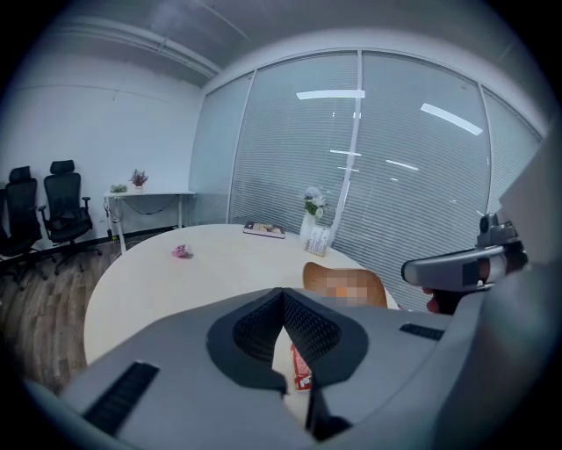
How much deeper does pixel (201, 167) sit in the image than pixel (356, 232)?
roughly 76.2 cm
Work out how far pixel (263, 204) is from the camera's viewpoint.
roughly 115.0 cm
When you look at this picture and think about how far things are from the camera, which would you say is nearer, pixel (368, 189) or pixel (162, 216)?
pixel (368, 189)
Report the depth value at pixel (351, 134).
roughly 73.1 cm
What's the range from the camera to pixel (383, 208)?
roughly 71.4 cm
